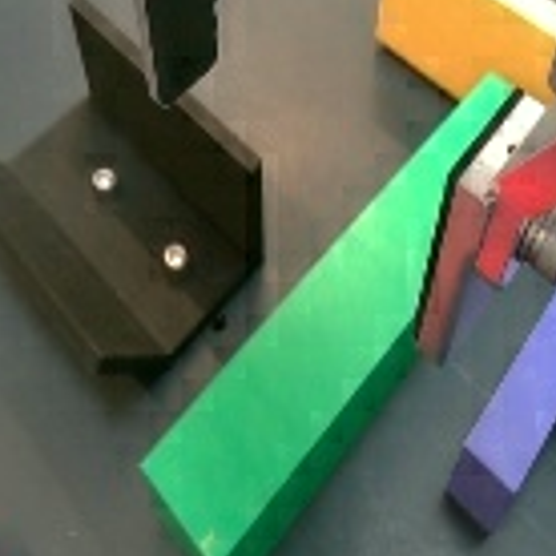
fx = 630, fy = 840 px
**Question:** So how far is pixel (388, 352) from pixel (509, 473)?
A) 0.081 m
B) 0.050 m
**Answer:** B)

**Question:** How far away does pixel (18, 134) sit from the point where this was shot?
A) 0.126 m
B) 0.201 m
C) 0.321 m
**Answer:** C)

**Question:** From the camera's viewpoint, is pixel (90, 275) closer in than pixel (509, 473)?
A) No
B) Yes
**Answer:** A)

